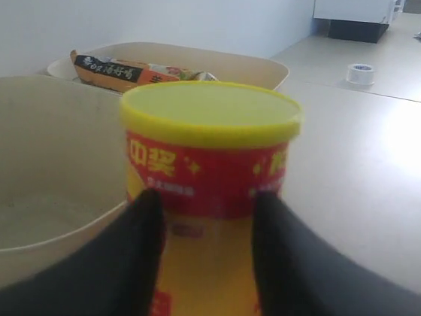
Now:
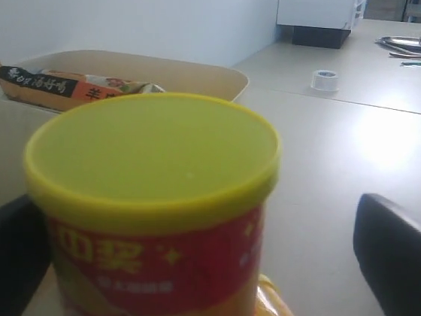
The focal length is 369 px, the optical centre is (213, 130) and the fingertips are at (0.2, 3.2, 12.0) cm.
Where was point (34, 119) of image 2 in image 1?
[106, 100]
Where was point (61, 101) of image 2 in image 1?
[128, 86]
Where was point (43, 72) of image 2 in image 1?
[112, 61]
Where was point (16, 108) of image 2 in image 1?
[91, 91]
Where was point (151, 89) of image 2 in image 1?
[205, 76]
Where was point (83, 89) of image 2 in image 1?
[147, 76]
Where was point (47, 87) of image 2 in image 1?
[117, 74]
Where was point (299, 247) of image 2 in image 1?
[331, 223]
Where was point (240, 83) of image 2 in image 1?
[280, 74]
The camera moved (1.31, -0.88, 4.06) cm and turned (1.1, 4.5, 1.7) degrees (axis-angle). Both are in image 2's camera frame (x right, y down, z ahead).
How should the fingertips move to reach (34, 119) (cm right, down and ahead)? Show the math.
Match in image 1: (106, 100)
Lens distortion: small
Without the rotation = (106, 100) rotated by (-1.1, -4.5, -1.7) degrees = (73, 110)
Parallax in x = 73 - 34 = 39 px
Pixels from centre = 73 - 213 = -140 px
Depth = (focal length · move right - pixels from centre · move ahead) / parallax = (369 · 1.31 - (-140) · 4.06) / 39 = (483.39 - (-568.4)) / 39 = 1051.79 / 39 = 27.0 cm
Right of the camera = (x - centre x) · depth / focal length = (34 - 213) · 27.0 / 369 = -13.1 cm
Down from the camera = (y - centre y) · depth / focal length = (119 - 130) · 27.0 / 369 = -0.8 cm
From the fingertips = (right, down, depth) - fingertips = (-13.1, -0.8, 27.0) - (0.2, 3.2, 12.0) = (-13.3, -4.0, 15.0) cm
If I closed now, would that point be between the fingertips? no
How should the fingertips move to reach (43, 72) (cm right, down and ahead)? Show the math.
Match in image 1: (112, 61)
Lens distortion: small, but there's too little parallax to triangulate reliably
Estimated depth ≈ 30.0 cm
Right of the camera ≈ -13.6 cm
Down from the camera ≈ -4.7 cm
From the fingertips = (right, down, depth) - fingertips = (-13.6, -4.7, 30.0) - (0.2, 3.2, 12.0) = (-13.8, -7.9, 18.0) cm
If I closed now, would that point be between the fingertips? no
